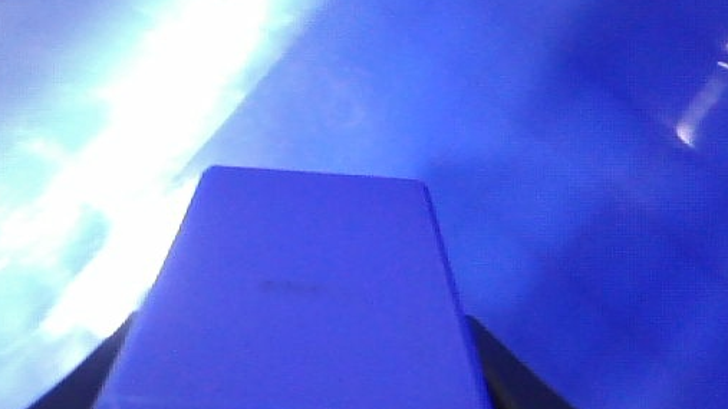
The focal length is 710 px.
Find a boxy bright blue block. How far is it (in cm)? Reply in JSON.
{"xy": [293, 406], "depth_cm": 8.0}
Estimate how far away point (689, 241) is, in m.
0.238
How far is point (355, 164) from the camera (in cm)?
25.0
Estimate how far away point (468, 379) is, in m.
0.087
